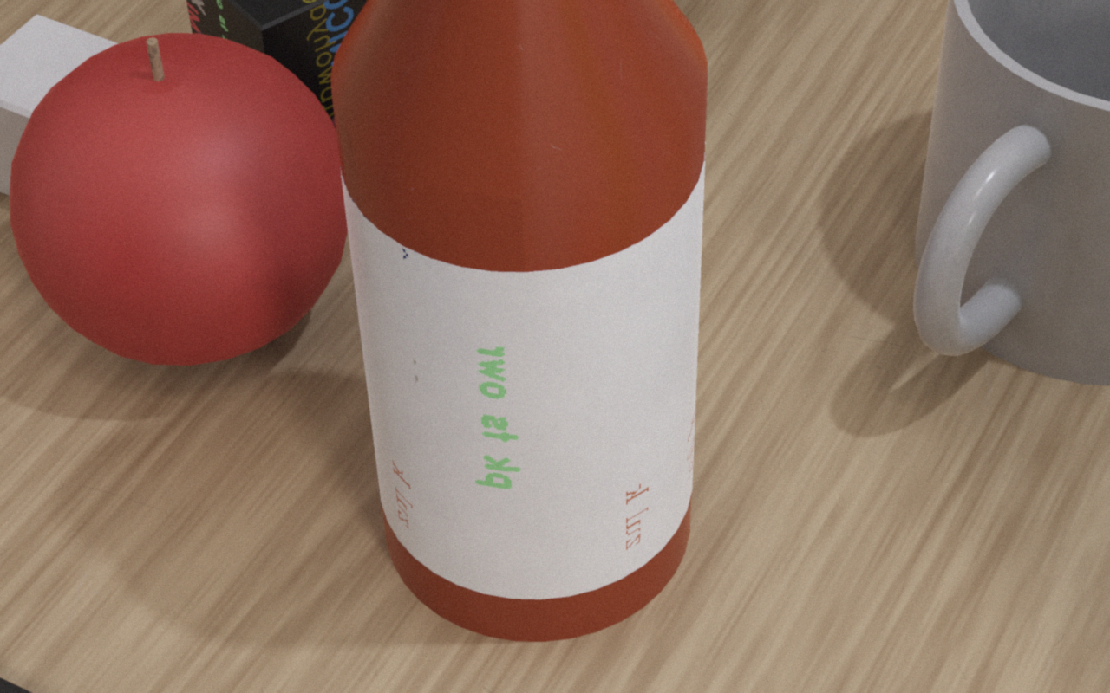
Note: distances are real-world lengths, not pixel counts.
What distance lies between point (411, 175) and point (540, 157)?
23 mm

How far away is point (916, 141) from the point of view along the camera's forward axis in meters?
0.568

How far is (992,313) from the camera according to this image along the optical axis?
19.26 inches

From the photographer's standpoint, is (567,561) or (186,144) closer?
(567,561)

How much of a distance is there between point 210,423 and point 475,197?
158mm

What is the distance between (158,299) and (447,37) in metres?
0.137

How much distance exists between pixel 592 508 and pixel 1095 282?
135 mm

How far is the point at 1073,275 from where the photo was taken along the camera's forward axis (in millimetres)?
483

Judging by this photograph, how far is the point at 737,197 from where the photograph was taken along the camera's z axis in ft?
1.817

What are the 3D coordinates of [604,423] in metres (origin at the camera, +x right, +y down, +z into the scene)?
(0.010, 0.015, 0.412)

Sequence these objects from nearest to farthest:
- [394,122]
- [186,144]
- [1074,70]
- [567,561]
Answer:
[394,122], [567,561], [186,144], [1074,70]

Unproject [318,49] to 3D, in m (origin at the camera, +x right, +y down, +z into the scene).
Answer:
(-0.060, -0.076, 0.548)

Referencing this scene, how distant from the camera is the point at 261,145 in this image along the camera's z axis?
47.3cm

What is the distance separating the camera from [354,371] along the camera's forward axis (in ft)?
1.684

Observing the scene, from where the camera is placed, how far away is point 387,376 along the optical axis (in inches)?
16.44

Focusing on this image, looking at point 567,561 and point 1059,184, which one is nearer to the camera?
point 567,561

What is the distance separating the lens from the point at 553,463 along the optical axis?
1.364 feet

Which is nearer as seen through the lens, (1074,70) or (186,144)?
(186,144)

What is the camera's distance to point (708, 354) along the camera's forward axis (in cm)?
51.5

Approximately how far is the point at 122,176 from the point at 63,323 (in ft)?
0.244

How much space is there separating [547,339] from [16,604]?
150 millimetres

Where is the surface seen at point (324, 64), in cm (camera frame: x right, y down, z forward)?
(-5.9, -7.3, 55.2)

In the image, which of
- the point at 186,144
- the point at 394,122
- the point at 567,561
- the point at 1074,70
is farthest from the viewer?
the point at 1074,70
